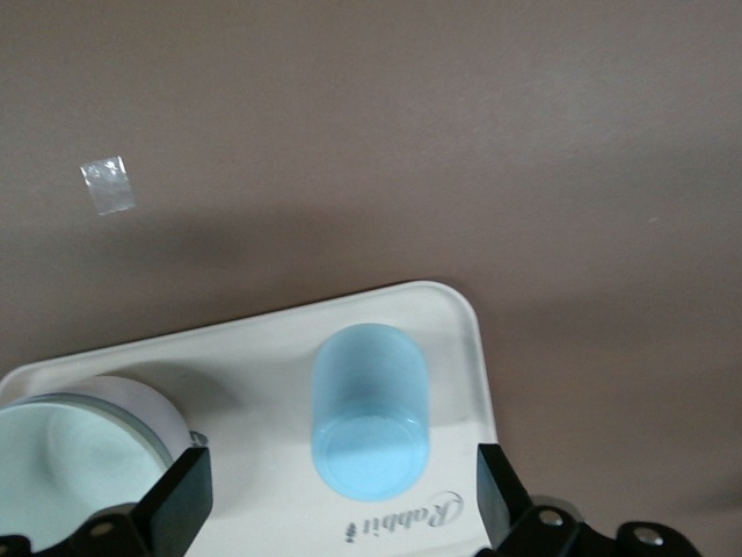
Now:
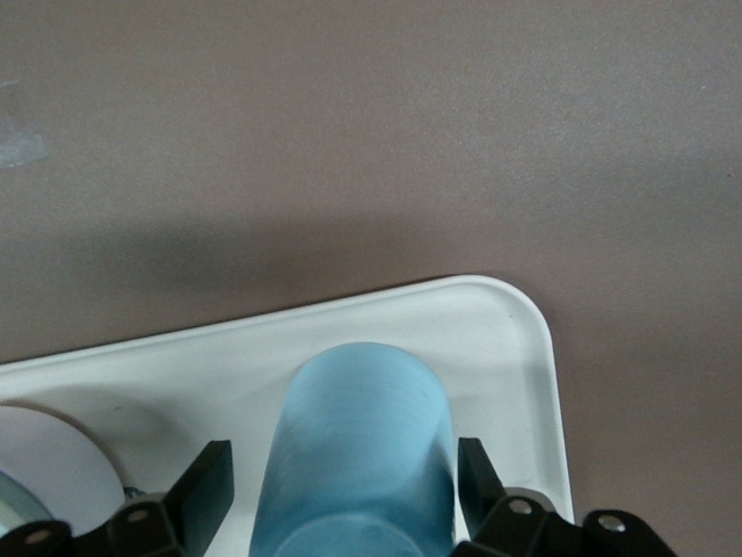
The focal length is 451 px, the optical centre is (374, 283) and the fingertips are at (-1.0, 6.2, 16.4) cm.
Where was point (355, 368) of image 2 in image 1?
[364, 340]
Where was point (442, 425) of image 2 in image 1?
[421, 373]
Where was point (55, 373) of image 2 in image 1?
[143, 352]
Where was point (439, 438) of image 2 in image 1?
[420, 380]
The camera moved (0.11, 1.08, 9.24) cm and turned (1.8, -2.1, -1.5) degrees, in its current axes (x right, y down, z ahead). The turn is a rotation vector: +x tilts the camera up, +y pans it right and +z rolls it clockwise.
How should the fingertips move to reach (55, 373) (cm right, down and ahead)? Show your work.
In image 1: (143, 352)
Lens distortion: small
With the camera's turn undone = (143, 352) rotated by (-1.8, 2.1, 1.5) degrees = (161, 359)
Shift in x = 161 - 55 = 106 px
Pixels from centre = 161 - 374 = -213 px
Depth = (focal length * move right - pixels from centre * move ahead) / shift = (451 * 0.11 - (-213) * 9.24) / 106 = (49.61 - (-1968.12)) / 106 = 2017.73 / 106 = 19.0 cm
Right of the camera: about -13.6 cm
Down from the camera: about 3.8 cm
From the fingertips = (right, down, depth) - fingertips = (-13.6, 3.8, 19.0) - (-1.0, 6.2, 16.4) = (-12.6, -2.4, 2.6) cm
Between the fingers? no
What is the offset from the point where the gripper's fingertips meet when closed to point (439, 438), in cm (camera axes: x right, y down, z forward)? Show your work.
In image 1: (420, 380)
Lens distortion: small
With the camera's turn undone = (420, 380) rotated by (-1.8, 2.1, 1.5) degrees = (434, 397)
Shift in y = 397 - 438 = -41 px
Pixels from centre = 397 - 283 = 114 px
Depth = (focal length * move down - pixels from centre * move ahead) / shift = (451 * 1.08 - 114 * 9.24) / (-41) = (487.08 - 1053.36) / (-41) = -566.28 / (-41) = 13.8 cm
Right of the camera = (x - centre x) * depth / focal length = (439 - 374) * 13.8 / 451 = 2.0 cm
Down from the camera = (y - centre y) * depth / focal length = (438 - 283) * 13.8 / 451 = 4.7 cm
From the fingertips = (right, down, depth) - fingertips = (2.0, 4.7, 13.8) - (-1.0, 6.2, 16.4) = (3.0, -1.5, -2.6) cm
Between the fingers? maybe
